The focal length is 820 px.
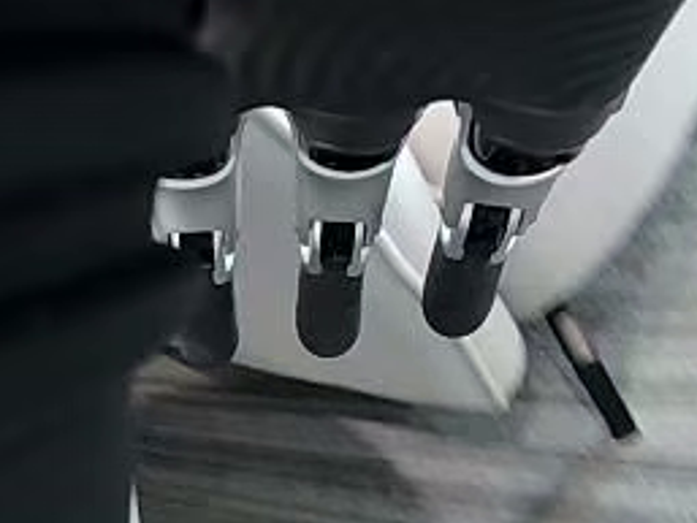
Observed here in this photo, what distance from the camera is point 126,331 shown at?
59mm

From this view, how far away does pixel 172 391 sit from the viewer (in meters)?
0.855

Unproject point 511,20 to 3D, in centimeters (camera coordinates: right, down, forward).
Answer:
(1.2, -1.8, 7.0)

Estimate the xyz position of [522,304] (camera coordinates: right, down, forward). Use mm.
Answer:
(107, 29, 526)

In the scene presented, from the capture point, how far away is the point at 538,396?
67.8 centimetres

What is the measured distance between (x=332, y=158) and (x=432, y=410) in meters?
0.609

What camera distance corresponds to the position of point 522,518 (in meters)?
0.635

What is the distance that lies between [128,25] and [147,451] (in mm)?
834

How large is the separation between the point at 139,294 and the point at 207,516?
2.481 feet

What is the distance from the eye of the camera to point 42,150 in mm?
51

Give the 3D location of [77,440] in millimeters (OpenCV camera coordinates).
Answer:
(-20, 13, 58)

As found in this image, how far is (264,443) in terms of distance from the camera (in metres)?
0.775

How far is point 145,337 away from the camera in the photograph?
2.39 inches

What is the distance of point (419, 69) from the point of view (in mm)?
74

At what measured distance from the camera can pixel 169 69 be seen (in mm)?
56

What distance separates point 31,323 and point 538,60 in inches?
1.86
